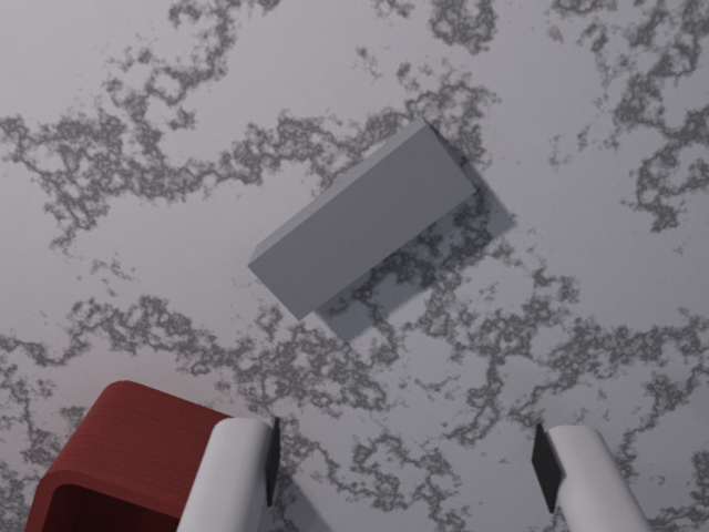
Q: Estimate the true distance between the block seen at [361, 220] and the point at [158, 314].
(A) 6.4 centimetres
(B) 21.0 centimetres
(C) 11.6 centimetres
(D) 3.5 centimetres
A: C
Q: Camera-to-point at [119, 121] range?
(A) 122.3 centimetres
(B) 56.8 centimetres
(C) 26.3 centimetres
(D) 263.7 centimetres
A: C
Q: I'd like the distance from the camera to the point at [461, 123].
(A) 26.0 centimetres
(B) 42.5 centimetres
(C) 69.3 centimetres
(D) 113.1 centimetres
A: A
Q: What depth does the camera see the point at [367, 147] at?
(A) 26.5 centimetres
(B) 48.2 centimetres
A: A
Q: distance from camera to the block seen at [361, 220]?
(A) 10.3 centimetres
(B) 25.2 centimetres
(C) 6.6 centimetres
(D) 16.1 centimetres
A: B
